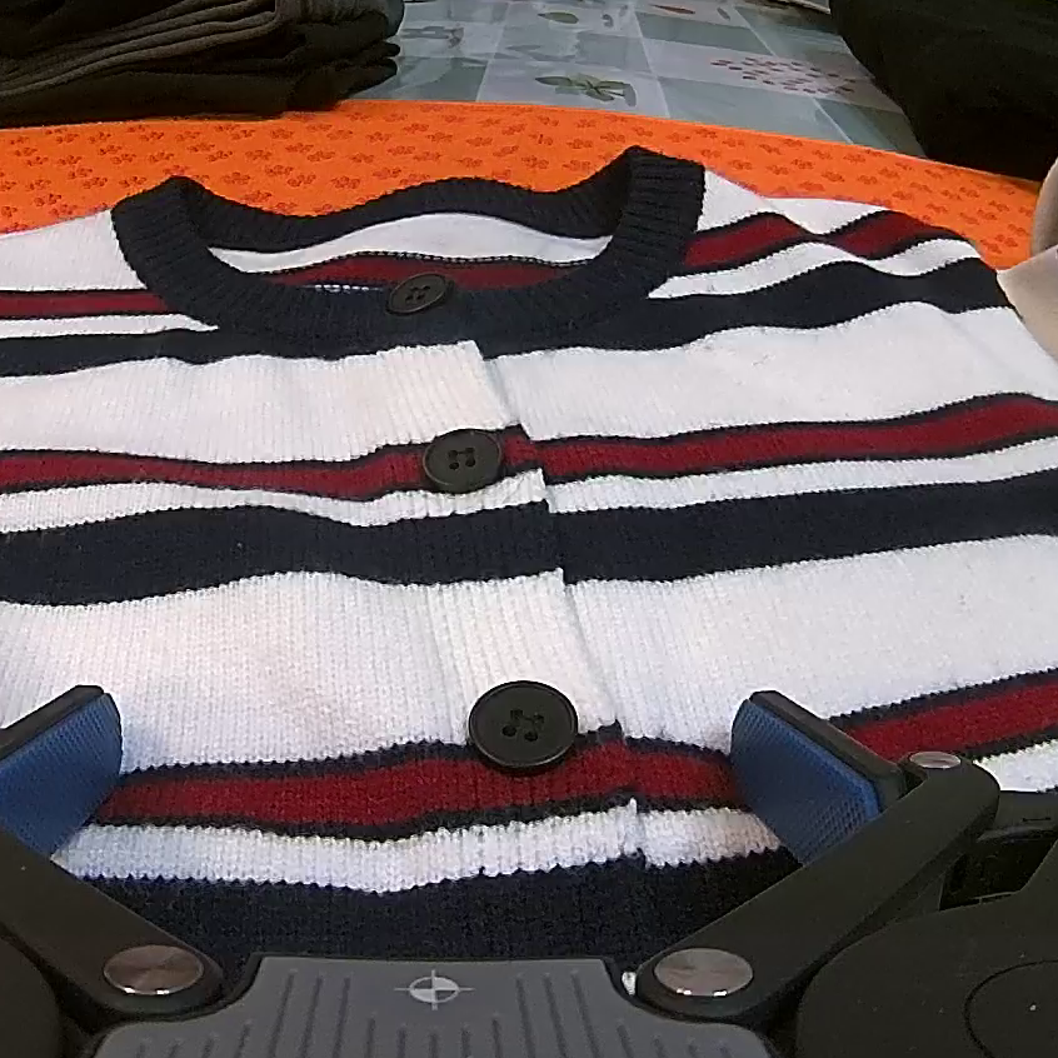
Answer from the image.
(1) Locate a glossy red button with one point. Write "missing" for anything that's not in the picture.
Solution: missing
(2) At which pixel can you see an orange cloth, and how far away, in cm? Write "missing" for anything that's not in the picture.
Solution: (x=322, y=169), 37cm
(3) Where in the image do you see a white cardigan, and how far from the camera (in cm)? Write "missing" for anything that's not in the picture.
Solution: (x=322, y=607), 17cm
